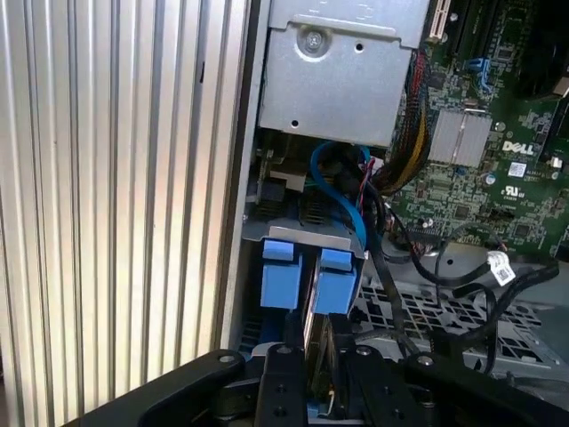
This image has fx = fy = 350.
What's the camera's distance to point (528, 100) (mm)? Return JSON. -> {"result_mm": 285}
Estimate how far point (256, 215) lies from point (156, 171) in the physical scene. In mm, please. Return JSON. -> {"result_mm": 182}
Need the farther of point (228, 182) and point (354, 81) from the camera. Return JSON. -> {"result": "point (228, 182)"}
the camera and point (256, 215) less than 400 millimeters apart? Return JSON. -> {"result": true}
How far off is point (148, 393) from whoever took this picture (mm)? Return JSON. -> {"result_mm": 87}
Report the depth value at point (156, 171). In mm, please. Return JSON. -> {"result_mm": 349}
